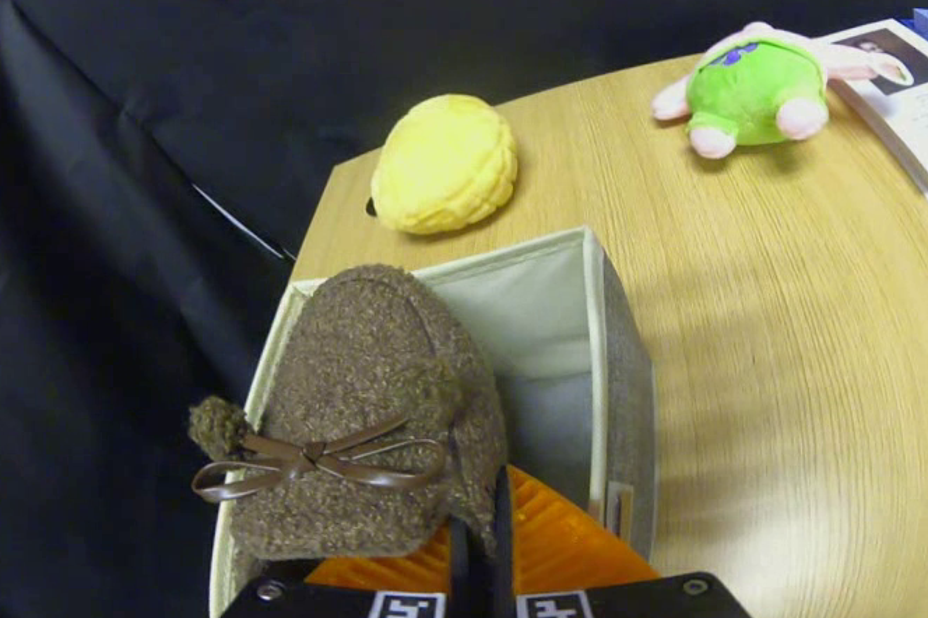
If depth keying removed only the more distant of the yellow knitted ball and the brown fuzzy shoe, would the brown fuzzy shoe stay in the picture?
[A] no
[B] yes
B

If the yellow knitted ball and the brown fuzzy shoe were lined up directly in front of the lens without changing how far each is from it, which would be at least partly hidden, the brown fuzzy shoe or the yellow knitted ball?
[A] the brown fuzzy shoe
[B] the yellow knitted ball
B

To drag a selection box from the center of the brown fuzzy shoe to the center of the yellow knitted ball in top-origin pixel coordinates, would the y displacement be positive or negative?
[A] positive
[B] negative
B

